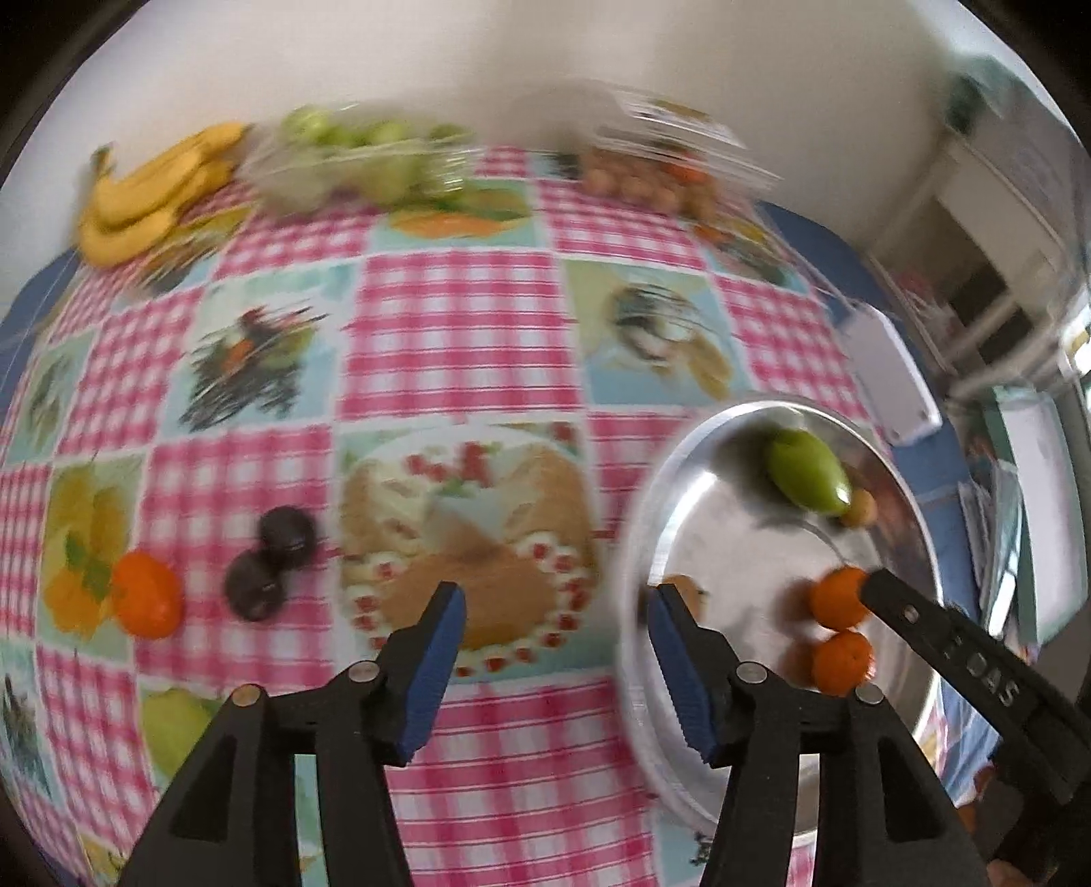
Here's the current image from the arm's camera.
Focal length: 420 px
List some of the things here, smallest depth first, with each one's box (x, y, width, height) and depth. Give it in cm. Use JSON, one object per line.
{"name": "orange fruit", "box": [811, 631, 64, 66], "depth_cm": 15.2}
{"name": "small brown fruit", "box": [663, 574, 43, 48], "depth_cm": 16.1}
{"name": "orange fruit", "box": [809, 566, 60, 65], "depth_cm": 16.4}
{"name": "green mango", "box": [766, 428, 86, 88], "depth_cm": 18.7}
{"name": "round metal tray", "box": [612, 395, 330, 450], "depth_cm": 19.5}
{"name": "small brown fruit", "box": [840, 487, 38, 42], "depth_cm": 19.7}
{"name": "green apple", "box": [356, 155, 63, 53], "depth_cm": 21.9}
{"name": "clear plastic fruit container", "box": [580, 83, 201, 141], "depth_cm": 23.0}
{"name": "white power strip", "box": [838, 303, 104, 143], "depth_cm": 23.8}
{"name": "green apple", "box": [428, 123, 44, 21], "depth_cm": 24.5}
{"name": "small brown fruit", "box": [582, 169, 34, 28], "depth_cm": 27.8}
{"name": "small brown fruit", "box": [621, 175, 32, 30], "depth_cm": 28.5}
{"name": "small brown fruit", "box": [651, 186, 30, 30], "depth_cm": 28.9}

